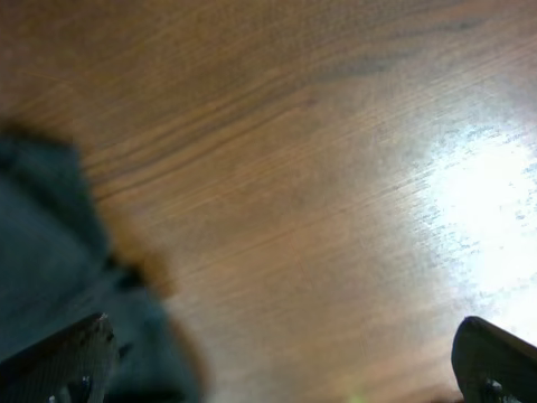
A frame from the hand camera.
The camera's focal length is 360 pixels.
[request] What is the depth gap between the gripper fingertips and the spot located at [20, 258], along the approach direction only?
[reply] About 133 millimetres.
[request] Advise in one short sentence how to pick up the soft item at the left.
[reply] Pinch a raised fold of the fabric gently and lift it slowly.
[request] Is the spot located at [20, 258] positioned to the left or right of the gripper in this frame?
[reply] Left.
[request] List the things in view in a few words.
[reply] Wooden surface, dark cloth, black gripper fingers
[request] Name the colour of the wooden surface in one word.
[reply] Brown
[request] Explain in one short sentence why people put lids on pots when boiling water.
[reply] A lid traps heat and steam, so the water boils faster.
